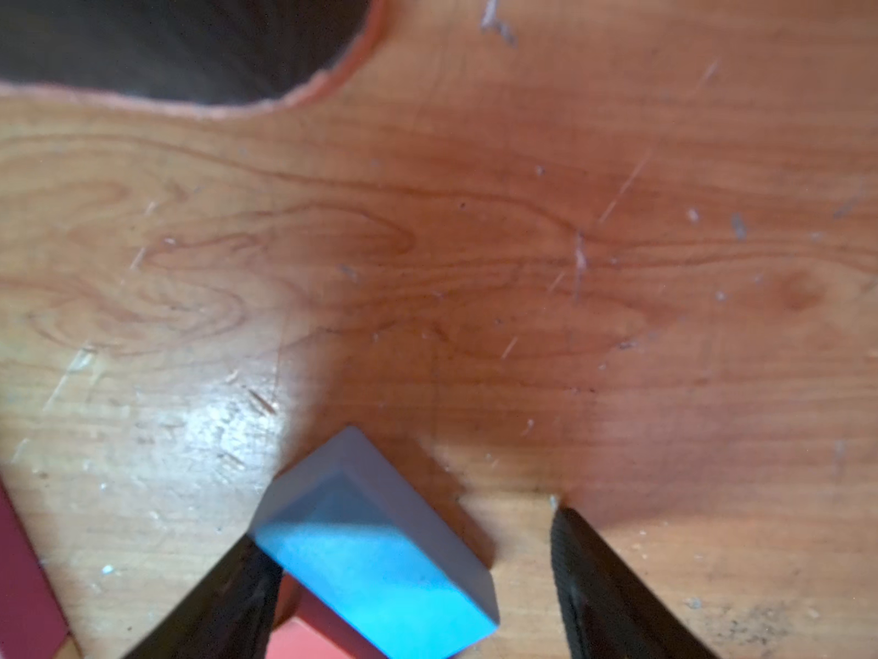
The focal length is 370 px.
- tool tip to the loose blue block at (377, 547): 18 millimetres
